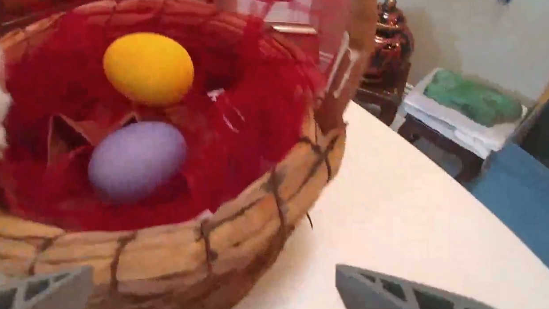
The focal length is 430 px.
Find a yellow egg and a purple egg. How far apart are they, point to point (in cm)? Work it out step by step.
Yellow egg: pixel (149, 68), depth: about 23.5 cm
Purple egg: pixel (137, 157), depth: about 21.4 cm
Offset across the image: about 4.8 cm
Depth offset = 23.5 - 21.4 = 2.1 cm
Distance = sqrt(offset across the image^2 + depth offset^2) = sqrt(4.8^2 + 2.1^2) = 5.2 cm
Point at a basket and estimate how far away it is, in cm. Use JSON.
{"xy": [161, 279], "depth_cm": 18.0}
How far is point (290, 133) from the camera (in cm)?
23.3
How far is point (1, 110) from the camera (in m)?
0.146
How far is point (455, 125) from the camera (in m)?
1.147
